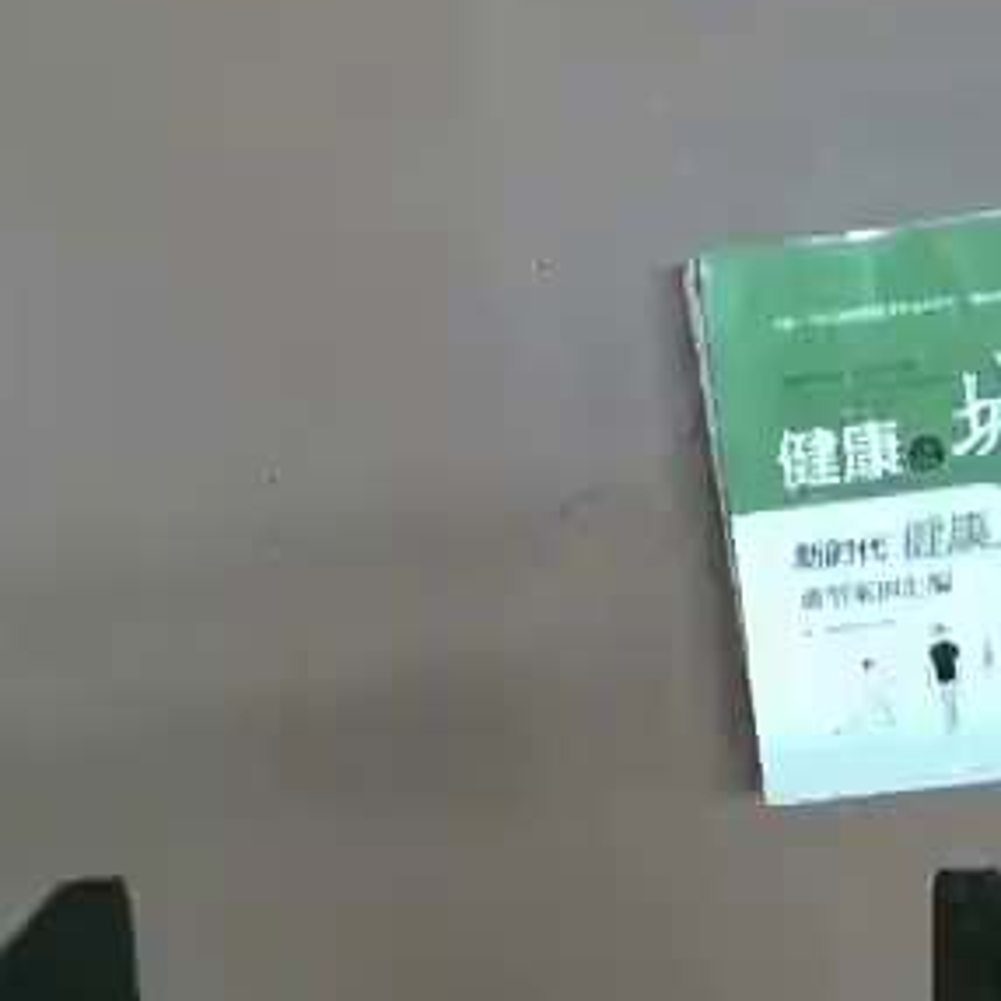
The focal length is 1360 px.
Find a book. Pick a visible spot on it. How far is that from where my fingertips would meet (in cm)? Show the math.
Where the fingertips would meet: at (546, 879), depth ≈ 15.6 cm
Book: at (915, 400), depth ≈ 57.4 cm
Ahead = object depth - fingertip depth = 57.4 - 15.6 = 41.8 cm
Right of the fingertips ≈ 13.3 cm
Down from the fingertips ≈ -5.6 cm
Straight-line distance = √(ahead² + right² + down²) = √(41.8² + 13.3² + (-5.6)²) = 44.2 cm
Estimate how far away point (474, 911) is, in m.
0.62
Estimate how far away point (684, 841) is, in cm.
62.2
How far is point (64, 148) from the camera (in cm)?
61.4
